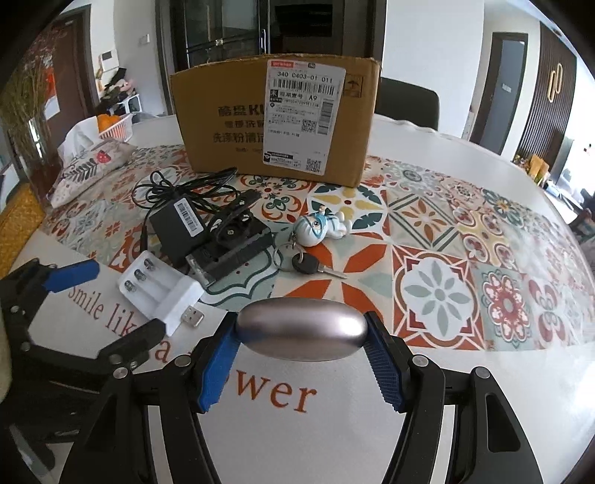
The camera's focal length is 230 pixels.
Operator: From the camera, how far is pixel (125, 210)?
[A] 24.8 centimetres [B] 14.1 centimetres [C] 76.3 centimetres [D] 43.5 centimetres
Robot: [A] 24.8 centimetres
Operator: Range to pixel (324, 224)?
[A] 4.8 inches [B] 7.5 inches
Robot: [B] 7.5 inches
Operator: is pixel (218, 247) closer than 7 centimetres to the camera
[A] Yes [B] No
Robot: [B] No
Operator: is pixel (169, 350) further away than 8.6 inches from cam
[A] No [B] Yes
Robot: [A] No
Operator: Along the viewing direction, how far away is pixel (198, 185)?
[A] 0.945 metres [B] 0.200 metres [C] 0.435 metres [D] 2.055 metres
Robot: [B] 0.200 metres
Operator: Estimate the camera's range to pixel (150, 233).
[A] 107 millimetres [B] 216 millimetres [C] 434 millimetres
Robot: [B] 216 millimetres
